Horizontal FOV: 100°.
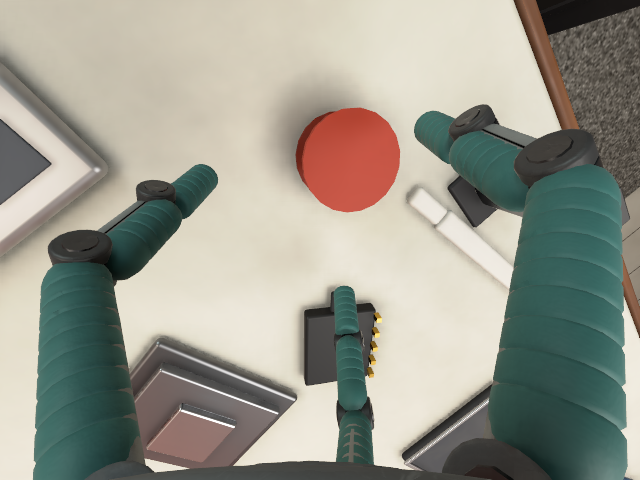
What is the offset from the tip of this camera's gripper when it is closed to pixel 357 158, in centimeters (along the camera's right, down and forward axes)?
(2.2, -3.4, 0.8)

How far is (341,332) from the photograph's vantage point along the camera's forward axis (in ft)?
0.569

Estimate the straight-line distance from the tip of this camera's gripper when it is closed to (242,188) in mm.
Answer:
76

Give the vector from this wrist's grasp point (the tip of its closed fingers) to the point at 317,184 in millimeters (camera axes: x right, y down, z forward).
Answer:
(-4, -18, 9)

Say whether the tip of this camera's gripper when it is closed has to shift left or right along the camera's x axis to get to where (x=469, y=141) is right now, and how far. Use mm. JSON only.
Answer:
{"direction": "right", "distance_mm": 47}

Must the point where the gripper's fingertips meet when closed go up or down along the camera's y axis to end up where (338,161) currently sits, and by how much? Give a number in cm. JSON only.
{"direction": "up", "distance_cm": 3.2}

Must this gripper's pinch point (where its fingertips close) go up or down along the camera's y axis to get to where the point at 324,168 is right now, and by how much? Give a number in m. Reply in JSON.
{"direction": "up", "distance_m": 0.027}

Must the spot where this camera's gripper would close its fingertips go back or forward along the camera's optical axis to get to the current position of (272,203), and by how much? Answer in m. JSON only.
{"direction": "forward", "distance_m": 0.048}

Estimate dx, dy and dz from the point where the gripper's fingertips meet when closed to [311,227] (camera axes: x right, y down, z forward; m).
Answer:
(-0.010, 0.008, 0.063)

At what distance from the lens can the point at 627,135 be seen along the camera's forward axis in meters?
1.163

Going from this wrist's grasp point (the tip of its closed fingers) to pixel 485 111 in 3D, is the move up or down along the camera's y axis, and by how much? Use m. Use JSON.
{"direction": "up", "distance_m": 0.026}

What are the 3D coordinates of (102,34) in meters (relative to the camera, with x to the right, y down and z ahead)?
(-0.127, -0.120, 0.156)

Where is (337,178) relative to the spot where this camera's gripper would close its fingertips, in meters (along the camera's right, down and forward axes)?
(0.009, -0.022, 0.010)

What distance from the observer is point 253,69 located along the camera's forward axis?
0.178m

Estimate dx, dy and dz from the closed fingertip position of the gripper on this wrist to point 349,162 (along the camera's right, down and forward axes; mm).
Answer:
(16, -32, 8)

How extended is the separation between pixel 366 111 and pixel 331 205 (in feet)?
0.202

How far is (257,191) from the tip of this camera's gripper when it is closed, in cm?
6.9

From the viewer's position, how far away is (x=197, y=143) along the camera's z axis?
187 millimetres

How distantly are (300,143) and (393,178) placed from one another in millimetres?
71

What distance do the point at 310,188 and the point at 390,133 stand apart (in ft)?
0.204
